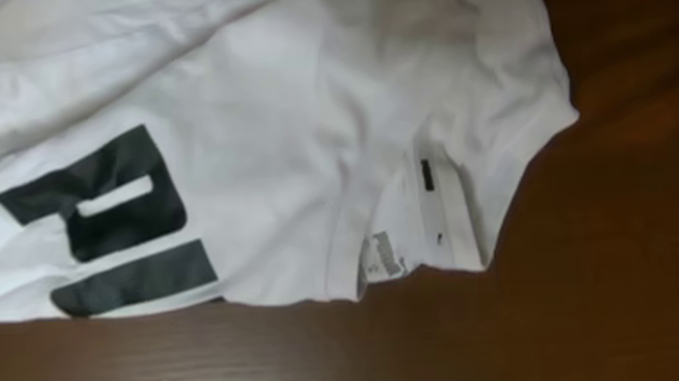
Give an estimate of the distance between the large black lettering at pixel [110, 239] and point [502, 81].
Approx. 18.7 centimetres.
Give an estimate of the distance between point [467, 301] and point [498, 15].
Approx. 13.0 centimetres.
Give an estimate of the distance between point [374, 304] and point [266, 0].
Approx. 15.0 centimetres.
Give an estimate of the distance between point [484, 295] and point [63, 238].
Approx. 20.2 centimetres.
Please report the distance between the lens and point [498, 15].
Approx. 27.6 centimetres.
I'd like the distance from the camera to the large black lettering at pixel [110, 239].
Approx. 25.9 centimetres.
what depth is point [467, 301] at
Approx. 28.4 centimetres.
Range to point [266, 0]?
Approx. 26.9 centimetres.
